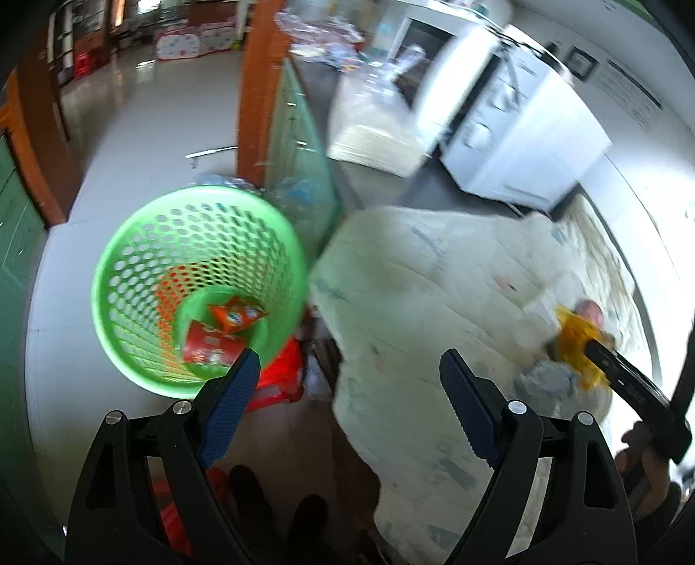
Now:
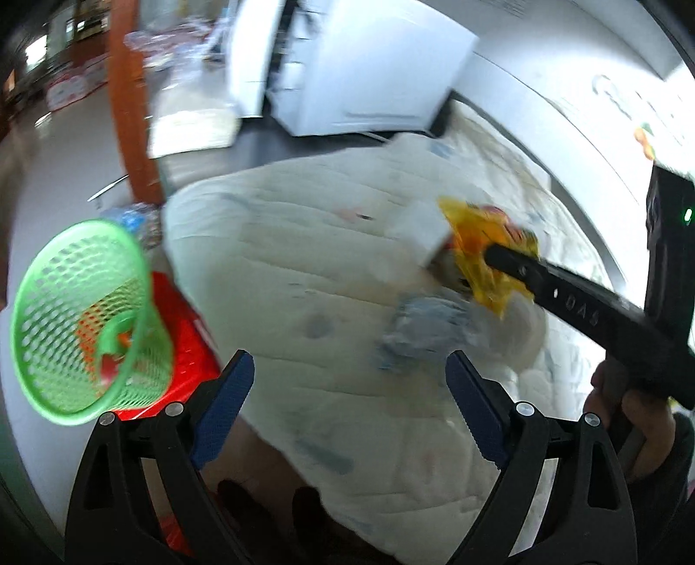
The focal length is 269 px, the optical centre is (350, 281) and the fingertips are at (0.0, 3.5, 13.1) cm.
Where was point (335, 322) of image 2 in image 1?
[490, 370]
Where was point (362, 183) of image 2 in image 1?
[510, 255]
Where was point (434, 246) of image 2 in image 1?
[554, 331]
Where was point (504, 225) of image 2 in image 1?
[600, 330]
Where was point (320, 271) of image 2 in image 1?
[483, 326]
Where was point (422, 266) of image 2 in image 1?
[545, 343]
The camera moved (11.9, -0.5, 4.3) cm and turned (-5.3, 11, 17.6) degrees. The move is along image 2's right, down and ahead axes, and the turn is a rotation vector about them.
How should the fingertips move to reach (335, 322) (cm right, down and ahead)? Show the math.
Match in image 1: (490, 370)
Lens distortion: too large to triangulate
Depth by eye ≈ 21.3 cm
Right of the camera = (x - centre x) × depth / focal length = (335 - 350) × 21.3 / 269 = -1.2 cm
Down from the camera = (y - centre y) × depth / focal length = (322 - 281) × 21.3 / 269 = 3.2 cm
Offset = (right, down, depth) - fingertips = (-1.2, 3.2, 21.3) - (0.0, 3.5, 13.1) = (-1.2, -0.3, 8.2) cm
Is that point where the fingertips would close? no
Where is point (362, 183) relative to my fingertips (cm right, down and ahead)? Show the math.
Match in image 1: (510, 255)
Lens distortion: too large to triangulate
Depth by eye ≈ 31.6 cm
Right of the camera ≈ 1.4 cm
Down from the camera ≈ -12.0 cm
Offset = (right, down, depth) - fingertips = (1.4, -12.0, 31.6) - (0.0, 3.5, 13.1) = (1.4, -15.5, 18.5) cm
Is that point where the fingertips would close? no
